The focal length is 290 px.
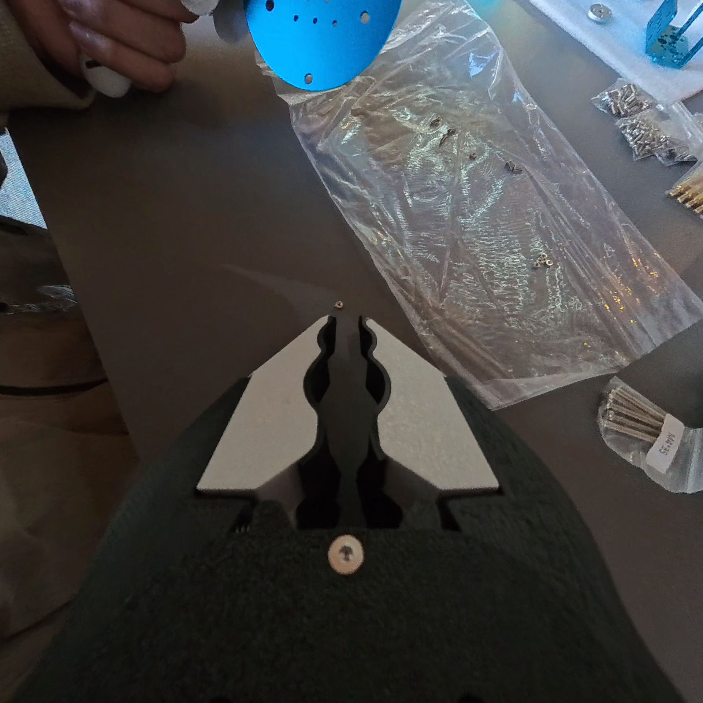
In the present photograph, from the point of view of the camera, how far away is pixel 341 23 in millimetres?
140

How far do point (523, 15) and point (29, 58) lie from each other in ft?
1.235

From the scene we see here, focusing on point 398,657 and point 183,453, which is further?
point 183,453

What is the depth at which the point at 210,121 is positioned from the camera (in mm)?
202

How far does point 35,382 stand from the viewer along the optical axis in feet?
0.463

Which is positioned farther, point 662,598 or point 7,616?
point 662,598

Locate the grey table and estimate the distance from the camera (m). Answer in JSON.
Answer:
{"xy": [190, 209], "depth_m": 0.179}

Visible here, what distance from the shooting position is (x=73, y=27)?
158 mm

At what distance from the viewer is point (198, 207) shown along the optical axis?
0.180 metres

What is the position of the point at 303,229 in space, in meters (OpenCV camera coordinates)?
(-0.029, -0.075, 0.181)

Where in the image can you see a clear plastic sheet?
(494,228)

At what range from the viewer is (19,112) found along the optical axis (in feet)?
0.631

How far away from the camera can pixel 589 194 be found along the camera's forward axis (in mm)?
204

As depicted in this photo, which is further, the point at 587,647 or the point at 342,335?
the point at 342,335

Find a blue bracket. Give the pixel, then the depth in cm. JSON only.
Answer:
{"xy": [673, 41], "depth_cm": 26.1}

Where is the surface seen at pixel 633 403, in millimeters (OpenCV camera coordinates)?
(150, 28, 156)

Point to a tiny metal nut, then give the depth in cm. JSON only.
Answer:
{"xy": [338, 303], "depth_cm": 16.6}

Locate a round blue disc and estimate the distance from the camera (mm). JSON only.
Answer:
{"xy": [323, 41], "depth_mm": 144}

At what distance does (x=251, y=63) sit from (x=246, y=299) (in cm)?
19.7

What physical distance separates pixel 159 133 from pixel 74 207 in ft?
0.238

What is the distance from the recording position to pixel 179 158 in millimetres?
190

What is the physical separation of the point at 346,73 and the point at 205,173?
102 millimetres
